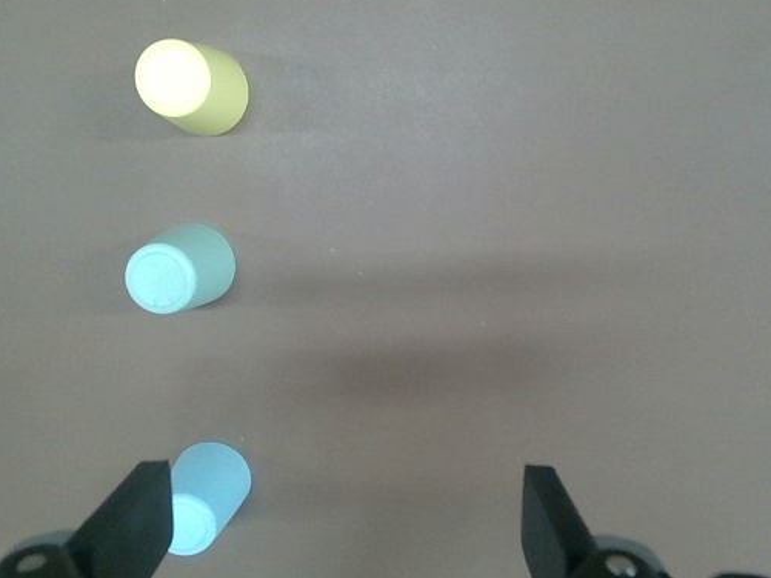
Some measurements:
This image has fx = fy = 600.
What does the arm have to do, in the gripper's frame, to bring its fingertips to the blue cup near column 210, row 498? In cm, please. A rough figure will do.
left: 14, down: 18, forward: 32
